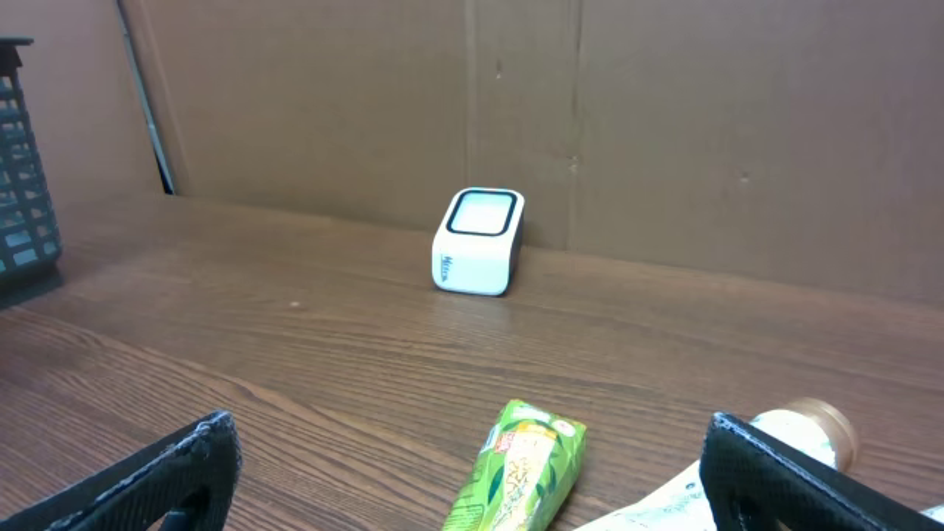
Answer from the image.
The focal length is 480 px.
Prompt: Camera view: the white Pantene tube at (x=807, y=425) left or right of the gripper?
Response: Right, no doubt.

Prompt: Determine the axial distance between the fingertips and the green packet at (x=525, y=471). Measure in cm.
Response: Still 12.1cm.

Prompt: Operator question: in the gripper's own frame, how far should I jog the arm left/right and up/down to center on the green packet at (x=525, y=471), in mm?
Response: The gripper should go 31mm to the right and 143mm down.

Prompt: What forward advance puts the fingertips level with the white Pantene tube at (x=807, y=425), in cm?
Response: Approximately 14.7cm.

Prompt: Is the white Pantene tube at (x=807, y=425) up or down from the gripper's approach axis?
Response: It's down in the gripper's frame.

